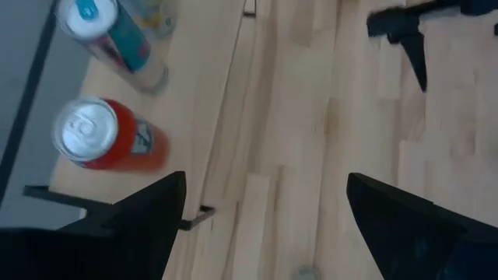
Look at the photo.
Operator: Give the straight-line distance between the red can at (105, 134) and the tool tip. A rough figure will do.
Robot: Roughly 16 cm
